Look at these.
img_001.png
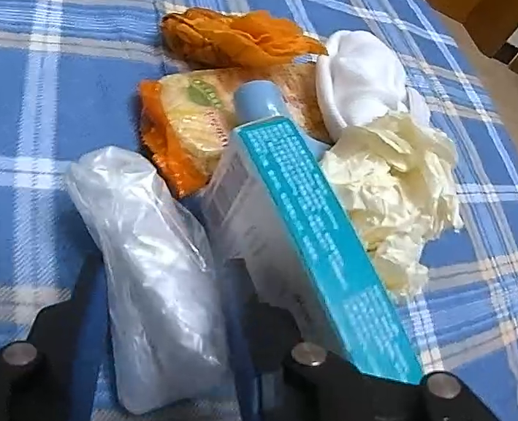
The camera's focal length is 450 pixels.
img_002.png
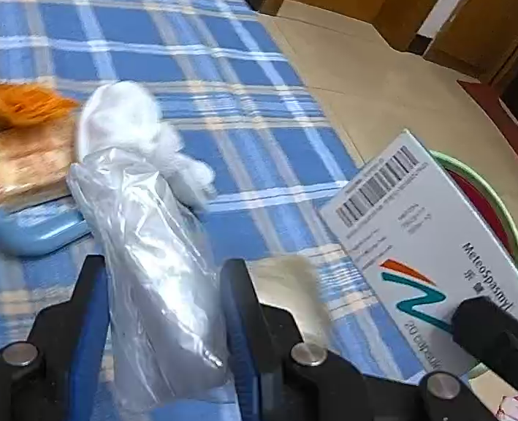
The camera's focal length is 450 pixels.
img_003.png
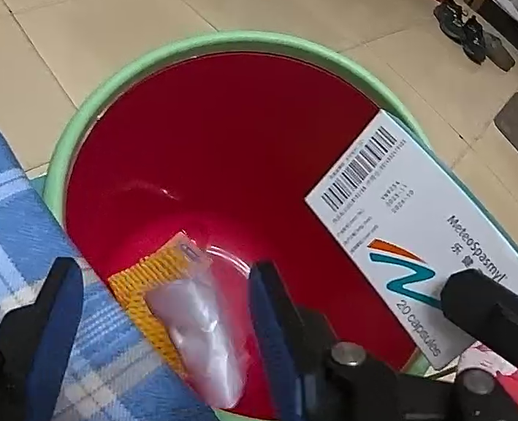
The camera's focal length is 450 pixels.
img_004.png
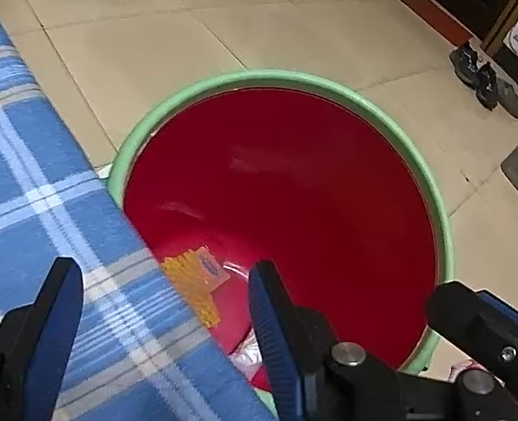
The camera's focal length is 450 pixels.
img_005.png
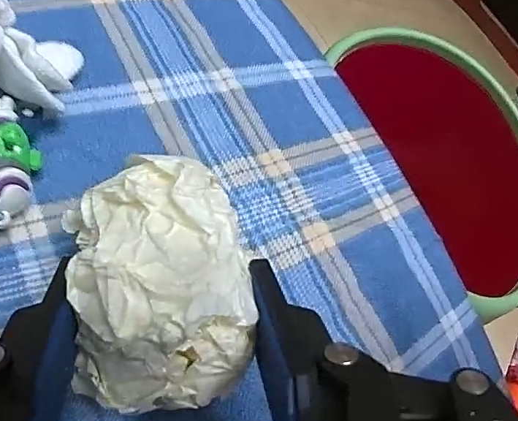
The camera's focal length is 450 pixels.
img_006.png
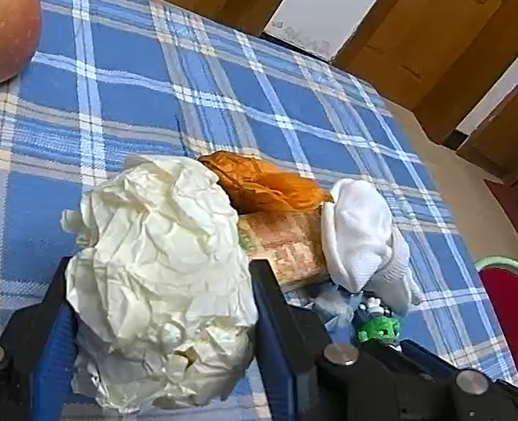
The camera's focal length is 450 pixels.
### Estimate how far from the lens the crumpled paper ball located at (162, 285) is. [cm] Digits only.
9.3

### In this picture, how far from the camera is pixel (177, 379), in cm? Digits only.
9.5

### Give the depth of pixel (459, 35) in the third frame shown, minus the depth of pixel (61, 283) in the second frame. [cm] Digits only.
154.4

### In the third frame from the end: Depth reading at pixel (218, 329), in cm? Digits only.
47.5

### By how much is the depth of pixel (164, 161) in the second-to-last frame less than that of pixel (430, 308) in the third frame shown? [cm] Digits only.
4.0

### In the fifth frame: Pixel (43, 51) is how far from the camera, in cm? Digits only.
15.7

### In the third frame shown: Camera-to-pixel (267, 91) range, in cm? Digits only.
31.4

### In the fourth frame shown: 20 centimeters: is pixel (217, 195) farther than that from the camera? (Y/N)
Y

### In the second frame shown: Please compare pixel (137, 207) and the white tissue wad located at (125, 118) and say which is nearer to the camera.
pixel (137, 207)

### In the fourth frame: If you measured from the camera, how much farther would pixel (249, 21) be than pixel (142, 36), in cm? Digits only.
25.8

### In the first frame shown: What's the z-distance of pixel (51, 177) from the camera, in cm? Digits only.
14.2

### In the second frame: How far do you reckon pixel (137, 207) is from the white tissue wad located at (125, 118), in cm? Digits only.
12.5

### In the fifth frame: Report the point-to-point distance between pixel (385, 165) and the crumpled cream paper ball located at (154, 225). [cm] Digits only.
15.9

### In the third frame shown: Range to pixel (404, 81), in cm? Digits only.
140.9

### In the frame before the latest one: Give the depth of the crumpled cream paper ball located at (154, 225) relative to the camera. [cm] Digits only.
10.1

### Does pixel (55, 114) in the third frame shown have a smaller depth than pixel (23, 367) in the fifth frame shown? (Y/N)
N

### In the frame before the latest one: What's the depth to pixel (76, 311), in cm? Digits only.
9.7

